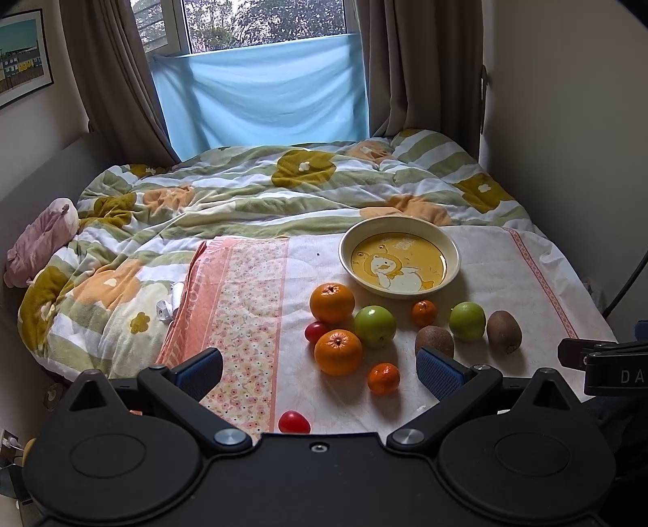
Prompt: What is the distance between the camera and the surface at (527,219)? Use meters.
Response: 0.777m

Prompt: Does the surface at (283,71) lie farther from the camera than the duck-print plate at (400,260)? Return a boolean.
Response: true

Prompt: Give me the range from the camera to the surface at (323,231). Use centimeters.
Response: 89.0cm

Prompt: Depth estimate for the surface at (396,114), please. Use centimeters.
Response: 123.7cm

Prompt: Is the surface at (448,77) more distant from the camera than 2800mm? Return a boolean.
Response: false

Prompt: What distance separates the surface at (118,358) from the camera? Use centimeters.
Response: 65.4cm

